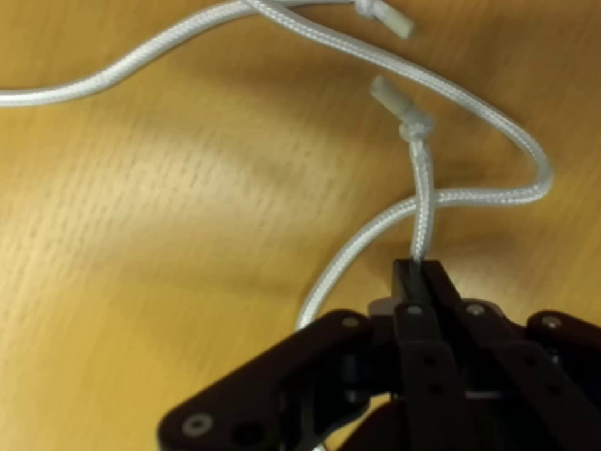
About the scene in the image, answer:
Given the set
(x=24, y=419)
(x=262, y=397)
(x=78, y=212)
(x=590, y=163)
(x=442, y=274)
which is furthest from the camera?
(x=24, y=419)

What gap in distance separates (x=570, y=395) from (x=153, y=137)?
165mm

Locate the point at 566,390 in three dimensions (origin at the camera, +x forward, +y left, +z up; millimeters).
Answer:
(84, -51, -32)

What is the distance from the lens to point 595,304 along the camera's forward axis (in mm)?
183

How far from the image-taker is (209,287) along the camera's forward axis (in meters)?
0.198

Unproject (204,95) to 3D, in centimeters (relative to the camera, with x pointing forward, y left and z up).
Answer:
(18.3, 3.7, 5.1)

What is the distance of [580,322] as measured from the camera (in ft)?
0.376

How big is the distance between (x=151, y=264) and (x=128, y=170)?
4.0 centimetres

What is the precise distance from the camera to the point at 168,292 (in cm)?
20.0

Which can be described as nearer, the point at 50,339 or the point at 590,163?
the point at 590,163

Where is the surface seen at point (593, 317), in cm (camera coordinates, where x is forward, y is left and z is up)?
(18.5, -12.3, -3.9)

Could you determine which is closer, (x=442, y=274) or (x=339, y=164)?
(x=442, y=274)

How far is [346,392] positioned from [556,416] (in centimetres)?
5.6

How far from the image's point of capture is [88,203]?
0.642ft

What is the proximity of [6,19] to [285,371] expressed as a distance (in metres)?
0.175

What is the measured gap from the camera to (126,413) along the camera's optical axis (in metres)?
0.213

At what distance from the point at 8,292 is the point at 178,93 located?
114 mm

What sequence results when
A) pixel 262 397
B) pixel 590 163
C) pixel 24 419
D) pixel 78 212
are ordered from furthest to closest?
pixel 24 419, pixel 78 212, pixel 590 163, pixel 262 397

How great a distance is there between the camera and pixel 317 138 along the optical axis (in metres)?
0.182

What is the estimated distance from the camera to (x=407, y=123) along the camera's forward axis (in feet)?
0.575

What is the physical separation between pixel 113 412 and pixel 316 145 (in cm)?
15.1

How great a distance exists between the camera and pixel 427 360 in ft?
0.313

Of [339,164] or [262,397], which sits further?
[339,164]
